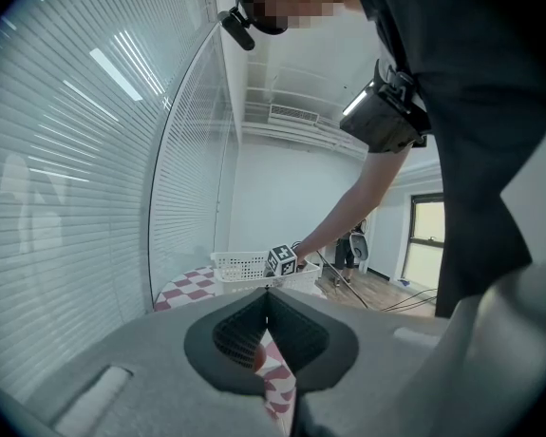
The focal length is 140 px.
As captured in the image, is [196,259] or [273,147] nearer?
[196,259]

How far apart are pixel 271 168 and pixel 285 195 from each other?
0.623 meters

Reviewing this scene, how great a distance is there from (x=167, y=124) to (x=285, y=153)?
9.019 ft

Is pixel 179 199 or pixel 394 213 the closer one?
pixel 179 199

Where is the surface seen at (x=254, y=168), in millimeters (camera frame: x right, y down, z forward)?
(-381, -1009, 2815)

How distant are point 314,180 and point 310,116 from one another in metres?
1.309

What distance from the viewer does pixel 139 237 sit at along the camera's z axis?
16.55 inches

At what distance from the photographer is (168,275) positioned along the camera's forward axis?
0.630 metres

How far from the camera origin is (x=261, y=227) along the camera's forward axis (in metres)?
2.862

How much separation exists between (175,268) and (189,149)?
699 mm

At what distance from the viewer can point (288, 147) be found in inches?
116.14

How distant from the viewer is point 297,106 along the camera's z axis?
8.195 ft

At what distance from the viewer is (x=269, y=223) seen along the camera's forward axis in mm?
2889

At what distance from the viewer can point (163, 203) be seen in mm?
570

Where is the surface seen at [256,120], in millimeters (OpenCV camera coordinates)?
(-323, -2022, 2627)

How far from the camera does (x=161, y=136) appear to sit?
0.463 m

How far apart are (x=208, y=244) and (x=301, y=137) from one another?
8.402ft

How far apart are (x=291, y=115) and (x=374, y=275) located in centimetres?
367.5

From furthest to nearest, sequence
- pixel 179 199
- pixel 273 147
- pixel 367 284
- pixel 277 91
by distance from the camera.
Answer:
pixel 273 147 > pixel 367 284 > pixel 277 91 > pixel 179 199

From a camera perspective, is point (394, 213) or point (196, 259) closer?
point (196, 259)

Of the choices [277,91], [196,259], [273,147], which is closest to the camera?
[196,259]

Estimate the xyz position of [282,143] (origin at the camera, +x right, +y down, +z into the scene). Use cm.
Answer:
(21.0, -161.8, 293.0)

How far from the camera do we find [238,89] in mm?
1493
